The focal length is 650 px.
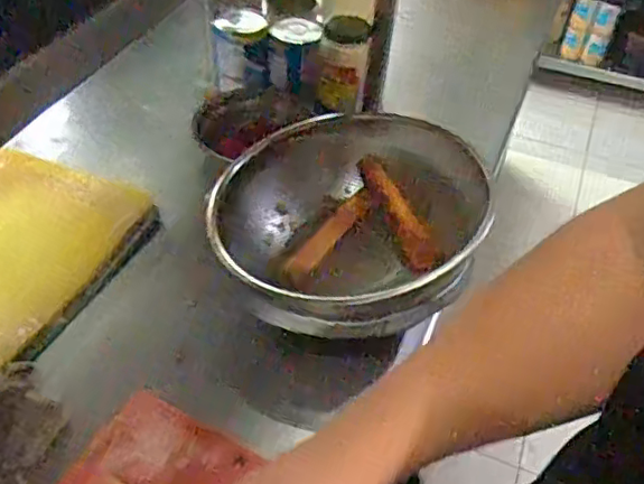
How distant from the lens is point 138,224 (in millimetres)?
720

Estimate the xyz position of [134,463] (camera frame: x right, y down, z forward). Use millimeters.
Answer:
(-154, 182, 540)

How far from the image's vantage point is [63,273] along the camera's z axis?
679mm

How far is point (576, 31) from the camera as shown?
2213 millimetres

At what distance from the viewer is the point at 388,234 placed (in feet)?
2.274

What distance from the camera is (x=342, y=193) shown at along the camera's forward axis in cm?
72.9

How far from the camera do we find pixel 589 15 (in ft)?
7.149

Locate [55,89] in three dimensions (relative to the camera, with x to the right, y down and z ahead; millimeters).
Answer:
(-387, -222, 952)

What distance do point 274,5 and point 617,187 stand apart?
151.5cm

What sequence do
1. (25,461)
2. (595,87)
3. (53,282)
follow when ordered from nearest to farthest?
(25,461)
(53,282)
(595,87)

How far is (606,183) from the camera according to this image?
200.8 cm

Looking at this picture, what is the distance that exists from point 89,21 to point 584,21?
6.001ft

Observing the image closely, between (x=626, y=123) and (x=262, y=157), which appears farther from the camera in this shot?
(x=626, y=123)

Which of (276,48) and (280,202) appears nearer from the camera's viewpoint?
(280,202)

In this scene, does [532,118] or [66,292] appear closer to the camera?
[66,292]

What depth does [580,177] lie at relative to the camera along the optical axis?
1.989m

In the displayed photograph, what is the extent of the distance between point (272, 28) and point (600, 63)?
1.908 m

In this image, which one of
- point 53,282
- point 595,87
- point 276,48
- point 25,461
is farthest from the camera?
point 595,87

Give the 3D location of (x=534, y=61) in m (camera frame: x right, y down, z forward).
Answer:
(0.712, -0.605, 2.181)

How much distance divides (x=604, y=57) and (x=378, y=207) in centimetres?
201.0

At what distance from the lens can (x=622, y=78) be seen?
2.182 meters

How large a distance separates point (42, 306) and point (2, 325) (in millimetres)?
39

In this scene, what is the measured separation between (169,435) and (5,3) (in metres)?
0.634
